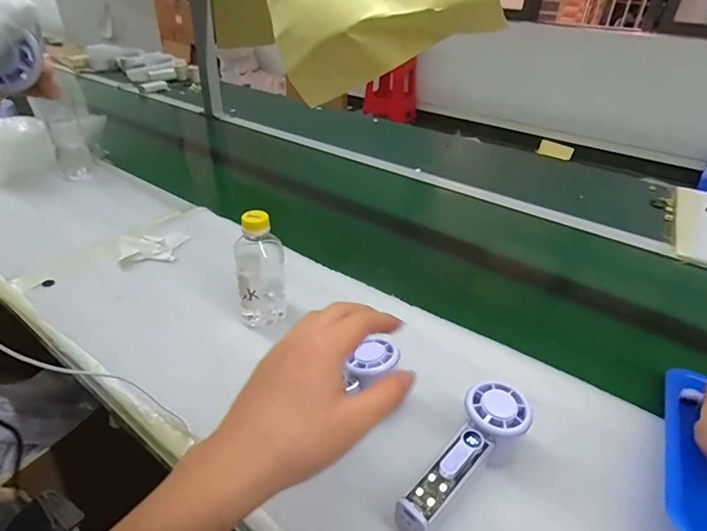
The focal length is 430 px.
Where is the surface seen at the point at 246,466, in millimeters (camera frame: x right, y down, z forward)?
(-59, 111, 240)

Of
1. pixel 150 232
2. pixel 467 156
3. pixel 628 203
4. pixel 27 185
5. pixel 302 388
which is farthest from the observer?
pixel 467 156

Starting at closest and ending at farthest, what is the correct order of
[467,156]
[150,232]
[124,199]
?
1. [150,232]
2. [124,199]
3. [467,156]

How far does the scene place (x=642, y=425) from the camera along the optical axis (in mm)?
450

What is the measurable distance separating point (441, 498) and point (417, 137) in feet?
3.769

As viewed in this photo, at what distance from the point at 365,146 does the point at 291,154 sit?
24.0cm

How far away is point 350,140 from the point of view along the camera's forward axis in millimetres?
1446

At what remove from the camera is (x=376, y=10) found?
0.385 metres

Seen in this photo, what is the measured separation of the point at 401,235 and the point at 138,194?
0.680m

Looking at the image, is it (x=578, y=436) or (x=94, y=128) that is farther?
(x=94, y=128)

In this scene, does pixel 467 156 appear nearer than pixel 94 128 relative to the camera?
No

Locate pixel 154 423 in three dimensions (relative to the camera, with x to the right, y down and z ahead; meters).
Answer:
(-0.199, 0.158, 0.434)

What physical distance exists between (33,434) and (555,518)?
2.968 feet

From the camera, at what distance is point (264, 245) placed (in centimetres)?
52.1

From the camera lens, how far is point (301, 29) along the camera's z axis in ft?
1.459

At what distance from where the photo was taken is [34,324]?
20.95 inches

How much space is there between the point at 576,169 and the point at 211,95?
1083mm

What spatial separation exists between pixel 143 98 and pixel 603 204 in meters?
1.525

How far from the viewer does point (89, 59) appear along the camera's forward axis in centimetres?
178.2

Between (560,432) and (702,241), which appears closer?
(560,432)

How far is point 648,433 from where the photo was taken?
44.1cm

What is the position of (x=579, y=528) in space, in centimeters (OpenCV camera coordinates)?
(19.8, 23.0, 38.1)

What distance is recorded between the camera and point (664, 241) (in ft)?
2.569
